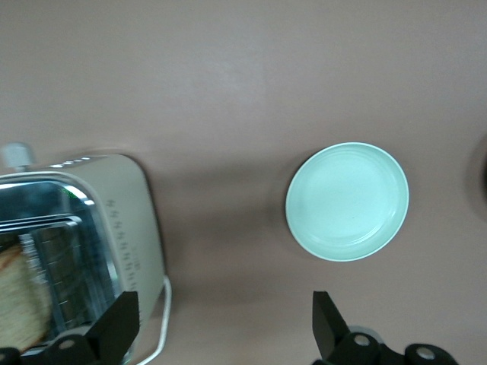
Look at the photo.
Is the brown bread slice at pixel (20, 300) to the gripper's left or to its right? left
How far past the fingertips, in the pointing direction, is the brown bread slice at pixel (20, 300)? Use cm. 13.7
how far up or down should you move the gripper, in its own frame, to line up on the brown bread slice at pixel (20, 300)? Use cm. down: 7.1
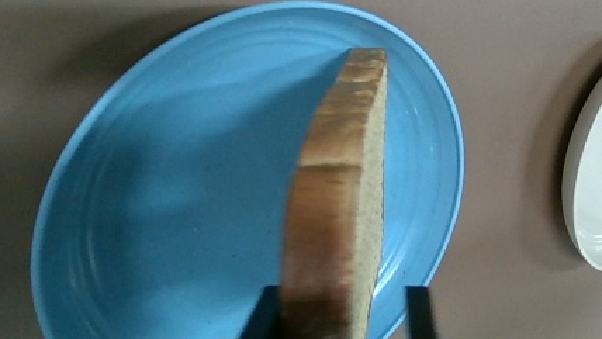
how far up or down should you move the gripper, in its own frame, to line up on the bread slice at pixel (338, 189)? Use cm. up: 4.8
